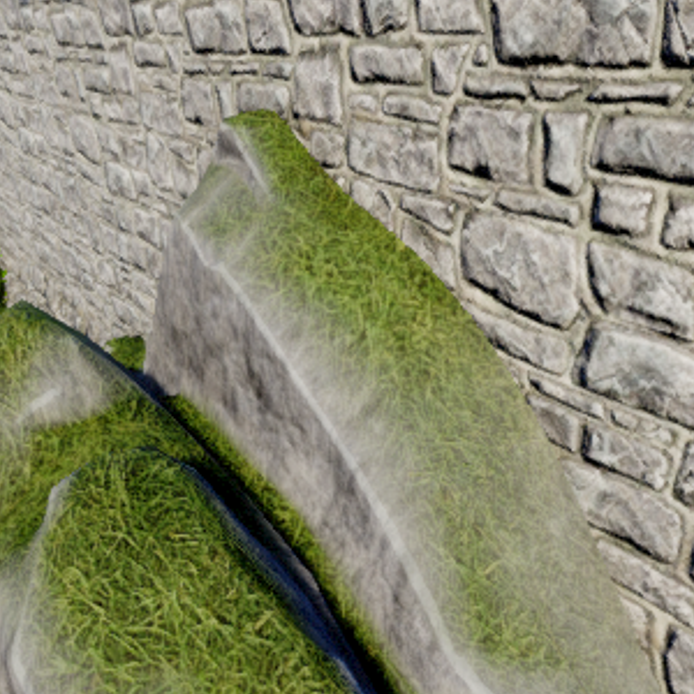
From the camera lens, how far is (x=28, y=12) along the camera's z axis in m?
9.69

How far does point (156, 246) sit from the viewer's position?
868 cm

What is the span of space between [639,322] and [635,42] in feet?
4.28

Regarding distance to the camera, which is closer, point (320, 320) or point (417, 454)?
point (417, 454)

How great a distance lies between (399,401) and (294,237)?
1430 millimetres

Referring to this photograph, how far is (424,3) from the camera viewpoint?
14.1 feet

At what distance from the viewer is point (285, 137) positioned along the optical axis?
5683mm

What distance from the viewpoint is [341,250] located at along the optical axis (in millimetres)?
5024

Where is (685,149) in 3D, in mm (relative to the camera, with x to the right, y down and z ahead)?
(1504, -867, 3299)

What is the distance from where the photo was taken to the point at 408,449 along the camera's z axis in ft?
14.4

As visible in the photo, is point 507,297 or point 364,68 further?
point 364,68

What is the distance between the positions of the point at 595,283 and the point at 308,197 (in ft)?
7.48

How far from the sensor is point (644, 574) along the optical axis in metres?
4.18

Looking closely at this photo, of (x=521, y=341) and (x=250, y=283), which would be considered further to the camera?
(x=250, y=283)

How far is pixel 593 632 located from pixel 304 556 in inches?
71.8

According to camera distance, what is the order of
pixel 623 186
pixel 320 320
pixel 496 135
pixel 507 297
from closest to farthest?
pixel 623 186, pixel 496 135, pixel 507 297, pixel 320 320

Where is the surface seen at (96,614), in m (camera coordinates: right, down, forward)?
(-1.11, 1.19, 3.24)

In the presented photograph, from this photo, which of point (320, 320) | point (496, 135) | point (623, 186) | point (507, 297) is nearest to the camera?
point (623, 186)

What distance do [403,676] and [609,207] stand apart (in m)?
2.87

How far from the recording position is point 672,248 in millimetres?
3482

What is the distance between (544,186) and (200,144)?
4017mm

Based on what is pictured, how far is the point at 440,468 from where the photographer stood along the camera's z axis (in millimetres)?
4348

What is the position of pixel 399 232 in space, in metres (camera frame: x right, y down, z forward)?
(0.36, -0.76, 5.07)
